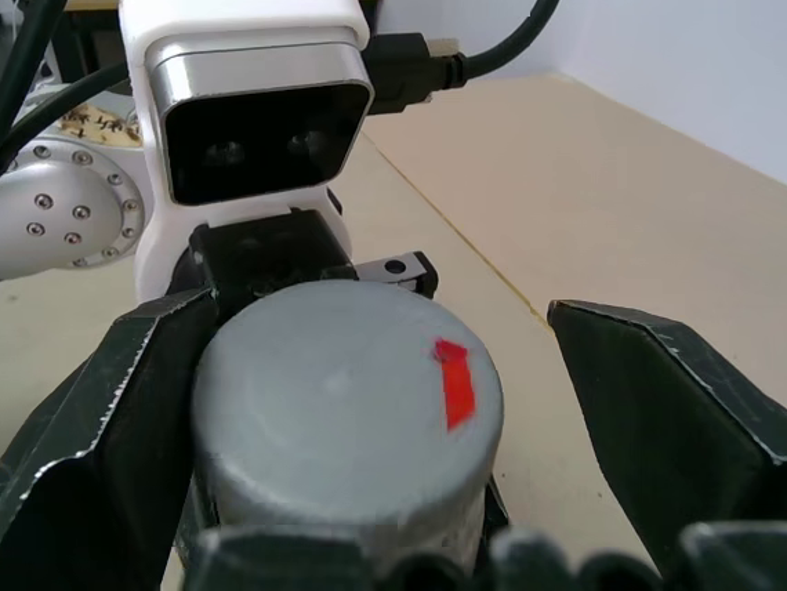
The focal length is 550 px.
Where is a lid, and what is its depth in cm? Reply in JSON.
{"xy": [345, 405], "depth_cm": 7.9}
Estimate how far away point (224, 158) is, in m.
0.117
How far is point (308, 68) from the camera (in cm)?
10.6
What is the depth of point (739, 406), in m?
0.061
